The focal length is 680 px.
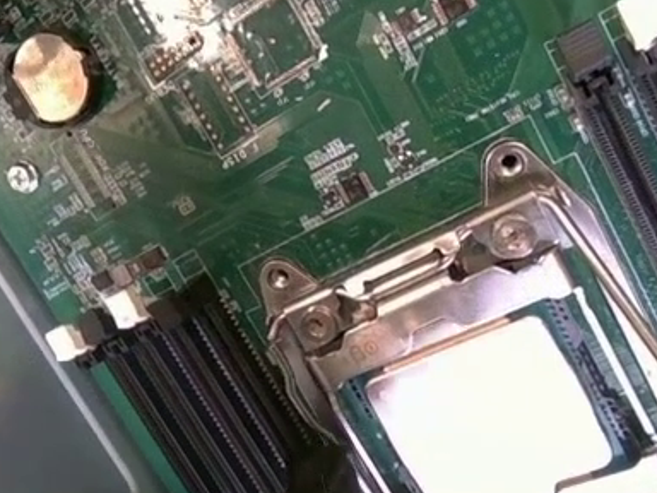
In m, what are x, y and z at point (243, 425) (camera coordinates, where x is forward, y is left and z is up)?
(0.167, 0.021, -0.045)

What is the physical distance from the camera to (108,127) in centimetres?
15.4

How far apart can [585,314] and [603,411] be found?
0.071 feet

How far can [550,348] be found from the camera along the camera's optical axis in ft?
0.464

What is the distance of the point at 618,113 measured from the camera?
12.8 cm

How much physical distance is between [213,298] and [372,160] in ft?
0.162

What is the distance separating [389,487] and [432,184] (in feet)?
0.241

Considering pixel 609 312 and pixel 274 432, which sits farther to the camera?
pixel 274 432

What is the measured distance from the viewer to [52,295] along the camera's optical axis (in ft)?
0.564

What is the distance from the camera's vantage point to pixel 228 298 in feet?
0.530

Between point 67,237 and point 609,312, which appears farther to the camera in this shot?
point 67,237

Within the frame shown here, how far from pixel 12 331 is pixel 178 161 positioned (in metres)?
0.062

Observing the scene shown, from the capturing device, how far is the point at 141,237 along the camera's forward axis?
0.531 feet

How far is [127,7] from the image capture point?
0.479 feet

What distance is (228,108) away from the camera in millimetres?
148

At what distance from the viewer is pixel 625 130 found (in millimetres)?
129

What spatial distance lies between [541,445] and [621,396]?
1.9cm

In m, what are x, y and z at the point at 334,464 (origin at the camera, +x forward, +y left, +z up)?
(0.137, -0.001, -0.045)

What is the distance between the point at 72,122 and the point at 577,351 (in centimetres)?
12.2

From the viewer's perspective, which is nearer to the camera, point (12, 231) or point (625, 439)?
point (625, 439)

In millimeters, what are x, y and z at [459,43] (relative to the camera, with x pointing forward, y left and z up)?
(135, -25, 39)
